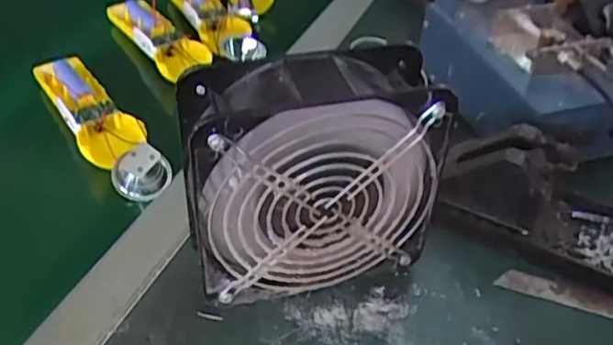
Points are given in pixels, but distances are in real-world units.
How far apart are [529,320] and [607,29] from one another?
0.274m

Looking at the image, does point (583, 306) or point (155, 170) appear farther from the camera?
point (155, 170)

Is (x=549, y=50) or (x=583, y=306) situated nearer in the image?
(x=583, y=306)

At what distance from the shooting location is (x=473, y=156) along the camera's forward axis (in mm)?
459

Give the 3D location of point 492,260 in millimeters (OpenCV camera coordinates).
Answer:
(133, 63, 451)

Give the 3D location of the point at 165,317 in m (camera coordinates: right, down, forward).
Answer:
(-0.088, 0.091, 0.396)

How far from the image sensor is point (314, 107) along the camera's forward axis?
32.4 cm

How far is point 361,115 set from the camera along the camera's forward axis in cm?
32.9

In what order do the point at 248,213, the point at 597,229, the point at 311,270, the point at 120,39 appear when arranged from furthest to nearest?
the point at 120,39 → the point at 597,229 → the point at 311,270 → the point at 248,213

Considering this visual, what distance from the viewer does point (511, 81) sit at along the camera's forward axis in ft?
1.707

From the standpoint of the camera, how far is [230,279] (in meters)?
0.388

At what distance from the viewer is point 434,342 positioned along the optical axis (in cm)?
39.6

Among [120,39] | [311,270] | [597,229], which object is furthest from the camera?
[120,39]

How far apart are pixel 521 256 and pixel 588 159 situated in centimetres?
13.6

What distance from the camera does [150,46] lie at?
24.15 inches

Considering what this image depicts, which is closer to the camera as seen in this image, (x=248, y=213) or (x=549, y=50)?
(x=248, y=213)

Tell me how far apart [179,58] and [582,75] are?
1.182 feet

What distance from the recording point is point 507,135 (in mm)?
455

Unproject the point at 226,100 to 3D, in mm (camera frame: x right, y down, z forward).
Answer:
(-45, -41, 356)

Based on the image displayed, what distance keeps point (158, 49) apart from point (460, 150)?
0.999 feet

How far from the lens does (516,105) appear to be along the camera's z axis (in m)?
0.546

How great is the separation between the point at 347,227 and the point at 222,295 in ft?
0.293

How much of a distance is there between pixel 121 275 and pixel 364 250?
16.1cm
